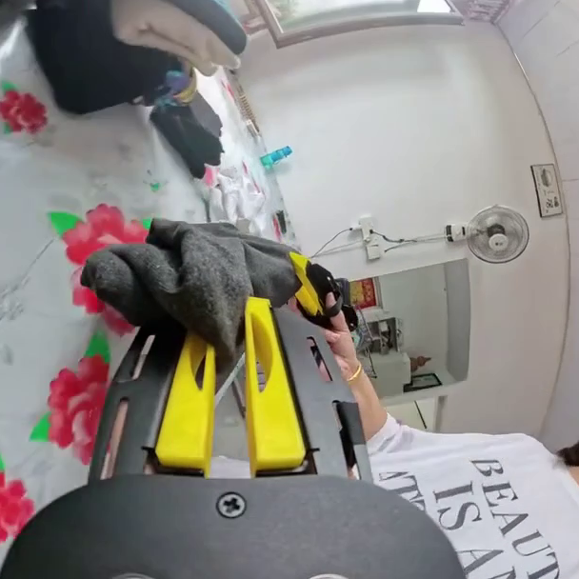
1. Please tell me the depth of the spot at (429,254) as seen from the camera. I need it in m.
The spot at (429,254) sits about 1.947 meters away.
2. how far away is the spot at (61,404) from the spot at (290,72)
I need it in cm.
Around 241.0 centimeters.
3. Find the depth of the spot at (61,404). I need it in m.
Roughly 0.195 meters.
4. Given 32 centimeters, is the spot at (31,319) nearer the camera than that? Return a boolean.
true
